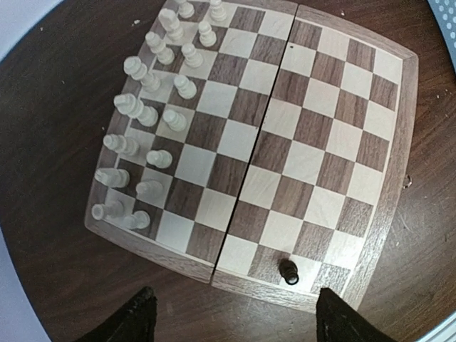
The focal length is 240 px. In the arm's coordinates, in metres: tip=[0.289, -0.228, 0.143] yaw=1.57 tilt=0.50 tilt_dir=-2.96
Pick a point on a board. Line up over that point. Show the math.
Board: at (290, 153)
Spot straight below the gripper: (249, 249)
Offset right in the picture ~ 0.035 m
Offset up in the picture ~ 0.080 m
Picture right, in the arm's axes = (cos(yaw), sin(yaw)) = (cos(1.57), sin(1.57)) = (0.001, 1.000)
Picture up, in the arm's axes = (-sin(yaw), cos(yaw)) = (-1.000, 0.001)
Move = offset right * picture right + offset up * picture up = 0.035 * (0.001, 1.000) + 0.080 * (-1.000, 0.001) = (-0.080, 0.035) m
Target = tip + move = (0.289, -0.228) + (-0.080, 0.035) = (0.209, -0.193) m
Distance to move = sqrt((-0.080)**2 + 0.035**2) = 0.087 m
Already lined up (within 0.02 m)? 0.087 >= 0.02, so no
